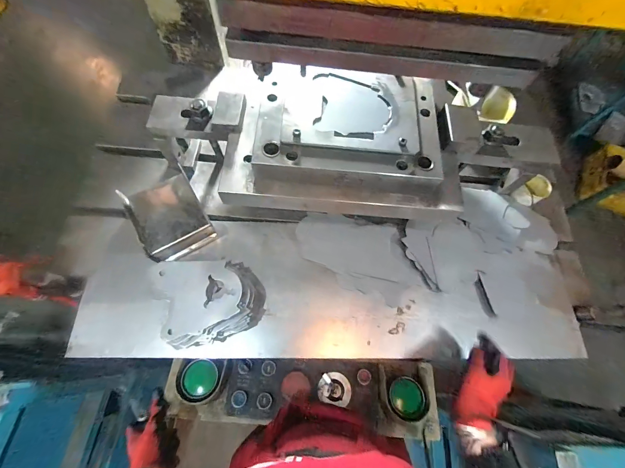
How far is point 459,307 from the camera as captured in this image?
585mm

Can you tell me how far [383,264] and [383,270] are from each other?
13 millimetres

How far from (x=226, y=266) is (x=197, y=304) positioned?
0.076 m

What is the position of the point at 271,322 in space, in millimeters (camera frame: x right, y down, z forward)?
(-80, 172, 563)

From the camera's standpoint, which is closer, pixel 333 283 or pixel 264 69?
pixel 264 69

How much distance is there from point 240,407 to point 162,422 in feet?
0.454

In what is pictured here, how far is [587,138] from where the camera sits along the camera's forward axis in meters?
1.797

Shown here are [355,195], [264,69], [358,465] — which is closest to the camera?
[358,465]

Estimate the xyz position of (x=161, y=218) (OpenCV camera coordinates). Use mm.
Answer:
(-293, -29, 562)

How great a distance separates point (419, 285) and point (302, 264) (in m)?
0.245

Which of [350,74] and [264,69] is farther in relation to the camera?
[350,74]

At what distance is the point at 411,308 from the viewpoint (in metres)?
0.587

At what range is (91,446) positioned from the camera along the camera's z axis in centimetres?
76.2

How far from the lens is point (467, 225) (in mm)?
659

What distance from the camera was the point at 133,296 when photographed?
0.549 metres

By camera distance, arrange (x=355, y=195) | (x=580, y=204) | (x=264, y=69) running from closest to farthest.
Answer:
(x=264, y=69)
(x=355, y=195)
(x=580, y=204)

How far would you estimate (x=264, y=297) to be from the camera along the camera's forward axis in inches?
22.69

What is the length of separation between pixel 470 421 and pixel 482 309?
232mm

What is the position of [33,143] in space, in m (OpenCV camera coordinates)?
(-0.679, -0.221, 0.705)

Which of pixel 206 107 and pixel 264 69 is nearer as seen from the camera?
pixel 264 69

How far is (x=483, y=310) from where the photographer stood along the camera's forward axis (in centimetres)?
58.1

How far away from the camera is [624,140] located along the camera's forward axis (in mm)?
1607

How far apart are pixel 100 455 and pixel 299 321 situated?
2.510 feet
